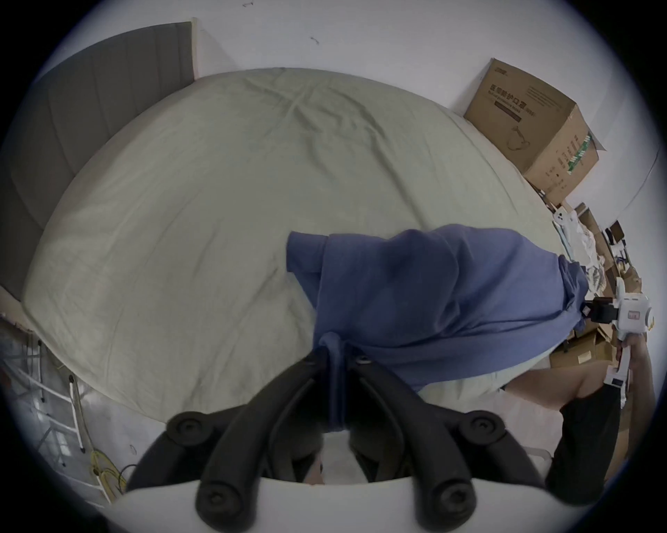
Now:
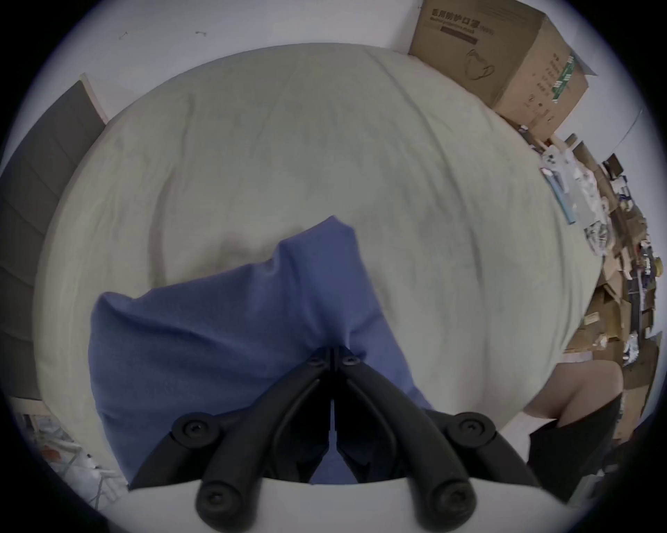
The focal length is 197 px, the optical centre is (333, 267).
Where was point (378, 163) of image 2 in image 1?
[487, 189]
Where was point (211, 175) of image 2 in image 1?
[416, 155]
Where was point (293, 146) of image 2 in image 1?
[451, 164]
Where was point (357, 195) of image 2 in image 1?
[486, 198]
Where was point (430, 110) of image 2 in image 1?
[496, 169]
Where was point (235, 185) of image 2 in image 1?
[434, 168]
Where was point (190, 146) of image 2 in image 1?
[382, 129]
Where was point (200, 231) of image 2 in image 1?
[427, 179]
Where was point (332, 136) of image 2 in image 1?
[464, 167]
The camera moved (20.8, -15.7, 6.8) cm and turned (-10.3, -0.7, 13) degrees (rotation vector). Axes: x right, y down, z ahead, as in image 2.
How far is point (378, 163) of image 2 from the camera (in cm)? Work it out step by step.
In image 1: (487, 189)
Lens distortion: too large to triangulate
Depth ~ 17.7 cm
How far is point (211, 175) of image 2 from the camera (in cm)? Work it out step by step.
In image 1: (416, 155)
Lens distortion: too large to triangulate
Depth ~ 15.9 cm
